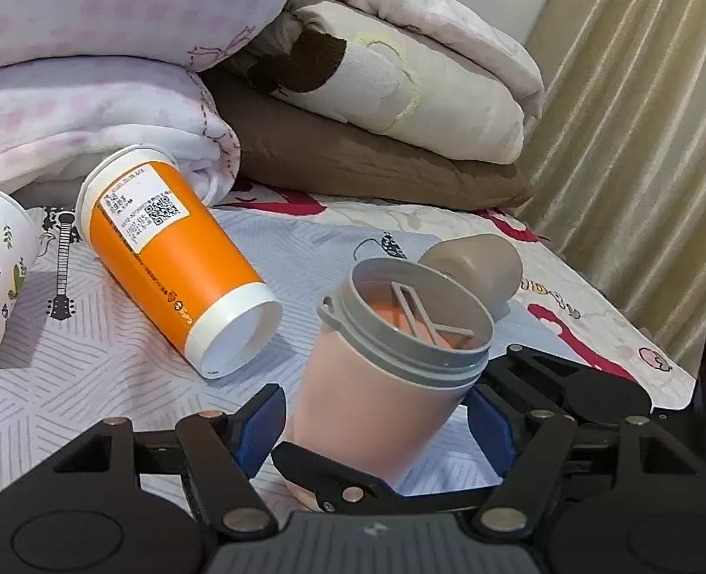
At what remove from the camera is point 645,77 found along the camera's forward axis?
0.90 metres

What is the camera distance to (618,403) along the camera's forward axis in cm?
16.2

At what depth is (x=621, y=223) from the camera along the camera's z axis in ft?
3.20

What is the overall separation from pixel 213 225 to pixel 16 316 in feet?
0.44

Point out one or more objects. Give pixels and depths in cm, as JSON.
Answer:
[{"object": "orange cup", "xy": [173, 257], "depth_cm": 21.5}, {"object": "curtain", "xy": [691, 104], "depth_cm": 79.0}, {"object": "beige cup", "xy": [479, 269], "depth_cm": 35.2}]

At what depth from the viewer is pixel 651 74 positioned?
88.6 centimetres

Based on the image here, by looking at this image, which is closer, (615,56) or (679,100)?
(679,100)

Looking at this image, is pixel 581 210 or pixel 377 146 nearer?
pixel 377 146

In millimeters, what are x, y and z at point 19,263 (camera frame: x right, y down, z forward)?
(-182, -13, 188)

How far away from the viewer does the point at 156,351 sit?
0.23 metres

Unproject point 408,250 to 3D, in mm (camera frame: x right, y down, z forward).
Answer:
(62, -42, 491)

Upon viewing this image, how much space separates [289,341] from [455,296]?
157mm

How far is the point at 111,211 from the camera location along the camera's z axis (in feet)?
0.73

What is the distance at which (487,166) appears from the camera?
2.484 feet

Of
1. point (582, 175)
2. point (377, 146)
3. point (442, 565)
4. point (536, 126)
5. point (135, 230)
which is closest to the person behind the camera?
point (442, 565)

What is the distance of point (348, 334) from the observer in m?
0.14

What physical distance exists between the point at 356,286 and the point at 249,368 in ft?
0.43

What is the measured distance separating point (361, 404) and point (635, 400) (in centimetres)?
12.4
